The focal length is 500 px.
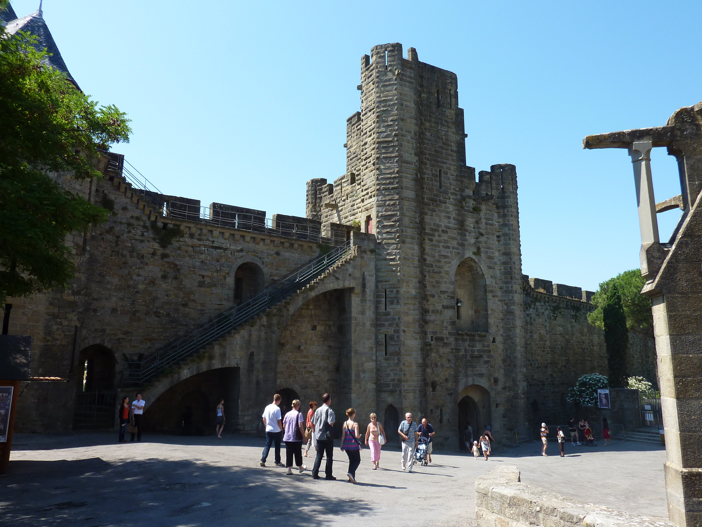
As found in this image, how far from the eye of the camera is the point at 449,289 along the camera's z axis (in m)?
20.2

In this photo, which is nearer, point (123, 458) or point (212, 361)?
point (123, 458)

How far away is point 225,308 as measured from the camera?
19.2 meters

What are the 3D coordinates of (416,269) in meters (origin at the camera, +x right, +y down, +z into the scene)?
(2.52, 0.24, 19.20)

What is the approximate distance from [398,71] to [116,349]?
48.1ft

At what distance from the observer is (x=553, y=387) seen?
28750 millimetres

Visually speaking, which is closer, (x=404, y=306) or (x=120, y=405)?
(x=120, y=405)

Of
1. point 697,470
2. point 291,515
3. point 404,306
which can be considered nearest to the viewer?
point 697,470

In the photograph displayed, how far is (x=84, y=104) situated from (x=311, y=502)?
9.12m

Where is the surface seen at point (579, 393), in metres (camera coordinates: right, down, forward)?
(12.18, 6.93, 26.69)

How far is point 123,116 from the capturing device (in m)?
11.3

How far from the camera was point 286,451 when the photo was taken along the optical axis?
1038 centimetres

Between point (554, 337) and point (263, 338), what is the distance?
65.0 feet

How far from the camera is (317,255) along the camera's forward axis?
21.5 m

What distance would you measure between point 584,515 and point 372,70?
1866cm

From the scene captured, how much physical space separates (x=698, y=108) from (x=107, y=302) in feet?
54.3

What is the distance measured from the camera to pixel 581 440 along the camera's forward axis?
24172 millimetres

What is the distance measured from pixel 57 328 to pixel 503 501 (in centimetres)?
1320

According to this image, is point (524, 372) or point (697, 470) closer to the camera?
point (697, 470)

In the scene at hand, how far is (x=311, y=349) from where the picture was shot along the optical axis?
63.0 ft

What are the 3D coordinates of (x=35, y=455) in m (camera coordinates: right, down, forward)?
(-6.80, 4.13, 10.80)

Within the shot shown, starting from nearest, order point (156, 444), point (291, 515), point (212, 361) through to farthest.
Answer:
point (291, 515) → point (156, 444) → point (212, 361)

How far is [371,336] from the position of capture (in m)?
18.6
